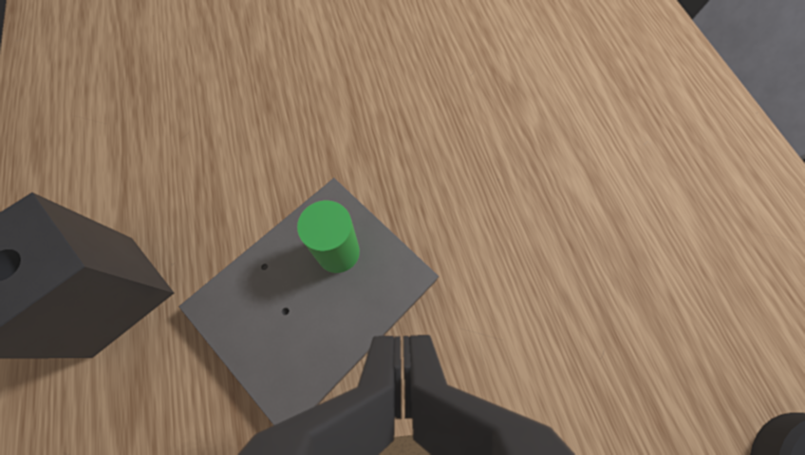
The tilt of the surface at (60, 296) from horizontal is 90°.
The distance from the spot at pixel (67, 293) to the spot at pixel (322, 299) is 12.9 cm.
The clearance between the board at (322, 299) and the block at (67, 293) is 1.8 cm.
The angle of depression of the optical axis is 70°.
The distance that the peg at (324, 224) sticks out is 5.3 cm.
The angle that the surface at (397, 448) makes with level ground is 68°.
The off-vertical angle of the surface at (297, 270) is 90°.
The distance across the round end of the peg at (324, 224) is 2.9 cm.
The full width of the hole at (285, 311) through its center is 0.5 cm.
